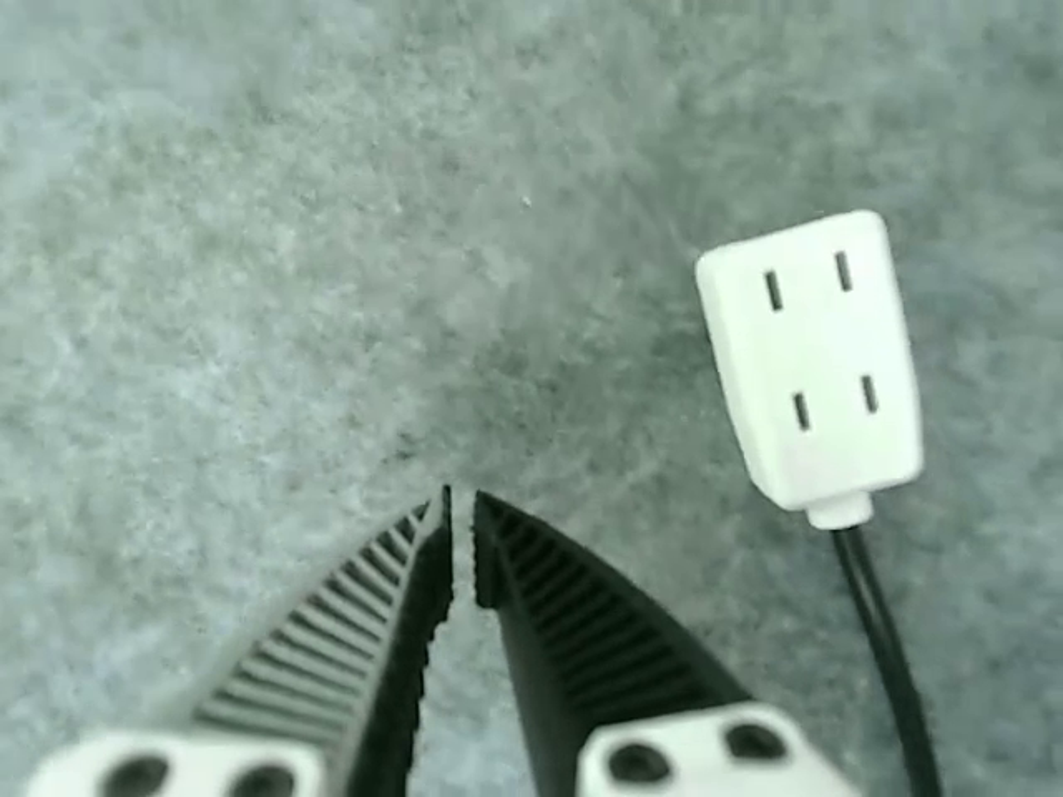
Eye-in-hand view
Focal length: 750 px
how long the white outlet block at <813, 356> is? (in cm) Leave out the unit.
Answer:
5.1
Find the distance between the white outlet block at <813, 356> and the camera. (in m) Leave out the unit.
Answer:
0.119
